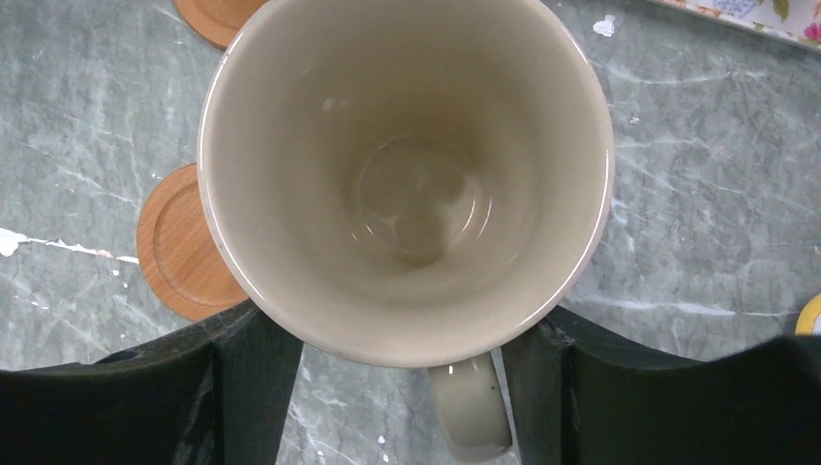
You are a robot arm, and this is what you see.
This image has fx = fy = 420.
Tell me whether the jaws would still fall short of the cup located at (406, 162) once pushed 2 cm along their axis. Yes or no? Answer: Yes
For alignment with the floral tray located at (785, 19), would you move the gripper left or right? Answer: Right
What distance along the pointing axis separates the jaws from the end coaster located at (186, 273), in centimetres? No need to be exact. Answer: Approximately 5 cm
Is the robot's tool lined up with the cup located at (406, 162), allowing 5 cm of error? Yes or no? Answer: Yes
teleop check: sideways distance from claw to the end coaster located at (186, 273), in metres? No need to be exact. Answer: 0.12 m left
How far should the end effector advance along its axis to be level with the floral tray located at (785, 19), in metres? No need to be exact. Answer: Approximately 0.15 m
